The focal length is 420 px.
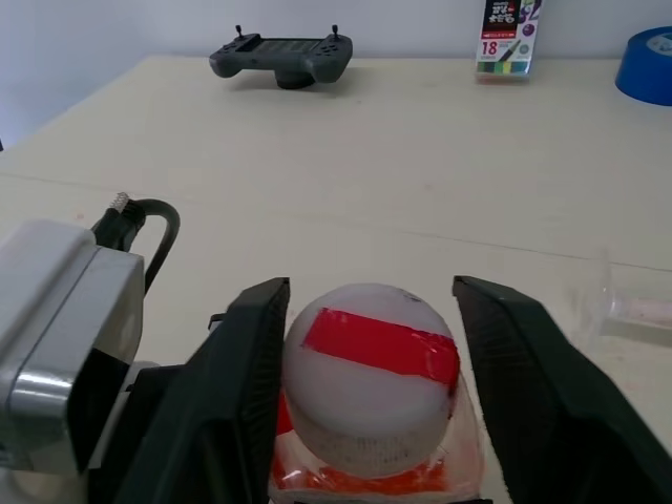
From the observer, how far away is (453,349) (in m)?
0.085

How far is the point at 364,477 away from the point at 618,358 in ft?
0.777

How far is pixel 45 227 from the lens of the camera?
0.089 meters

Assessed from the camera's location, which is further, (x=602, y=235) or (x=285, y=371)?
(x=602, y=235)

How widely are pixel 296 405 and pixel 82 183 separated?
52.4 cm

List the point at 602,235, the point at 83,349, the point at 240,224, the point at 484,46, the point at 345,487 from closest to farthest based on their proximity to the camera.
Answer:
the point at 83,349 → the point at 345,487 → the point at 602,235 → the point at 240,224 → the point at 484,46

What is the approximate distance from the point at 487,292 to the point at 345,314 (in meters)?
0.030

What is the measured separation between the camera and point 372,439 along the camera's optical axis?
79 mm

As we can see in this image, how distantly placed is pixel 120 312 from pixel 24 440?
1.10 inches

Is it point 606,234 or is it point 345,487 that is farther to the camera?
point 606,234

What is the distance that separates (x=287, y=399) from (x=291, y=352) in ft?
0.034

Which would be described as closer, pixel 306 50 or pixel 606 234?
pixel 606 234

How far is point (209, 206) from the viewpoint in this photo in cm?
42.8

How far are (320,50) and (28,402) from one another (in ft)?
1.826

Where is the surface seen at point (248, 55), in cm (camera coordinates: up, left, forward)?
(27.5, 11.4, 57.5)

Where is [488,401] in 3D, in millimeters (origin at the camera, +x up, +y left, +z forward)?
(-31, -33, 85)

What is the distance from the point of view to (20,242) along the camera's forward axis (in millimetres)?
84

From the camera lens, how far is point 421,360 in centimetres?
8.3

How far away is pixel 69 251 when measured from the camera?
3.41 inches

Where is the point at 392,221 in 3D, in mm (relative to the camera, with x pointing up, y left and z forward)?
(28, -55, 373)

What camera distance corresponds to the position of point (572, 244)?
12.70 inches

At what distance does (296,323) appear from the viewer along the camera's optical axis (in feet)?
0.311

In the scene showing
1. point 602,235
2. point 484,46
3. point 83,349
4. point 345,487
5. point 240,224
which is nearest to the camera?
point 83,349
